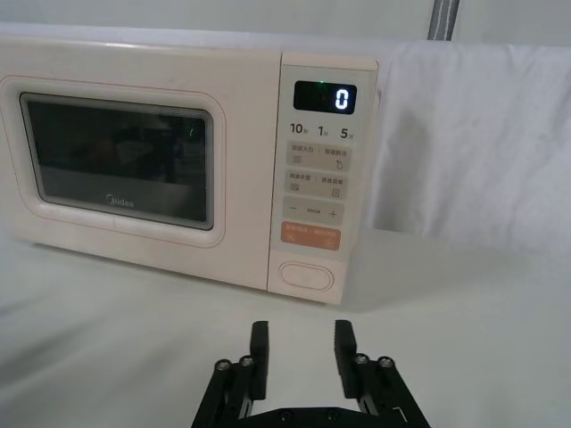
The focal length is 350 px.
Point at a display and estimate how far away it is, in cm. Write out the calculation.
Pixel: (324, 97)
Edges: (295, 94), (355, 99)
Size in the image = √((355 - 295)² + (99 - 94)²) = 60 px
Actual size ≈ 5.2 cm
Distance from the camera = focal length · actual size / size in the image = 350 · 5.2 / 60 = 30.3 cm
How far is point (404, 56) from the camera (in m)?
0.584
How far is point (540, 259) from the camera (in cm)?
53.7
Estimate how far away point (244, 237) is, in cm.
36.7
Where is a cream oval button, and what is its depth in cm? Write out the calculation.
Pixel: (304, 275)
Edges: (278, 270), (333, 280)
Size in the image = √((333 - 278)² + (280 - 270)²) = 56 px
Actual size ≈ 5.7 cm
Distance from the camera = focal length · actual size / size in the image = 350 · 5.7 / 56 = 35.6 cm
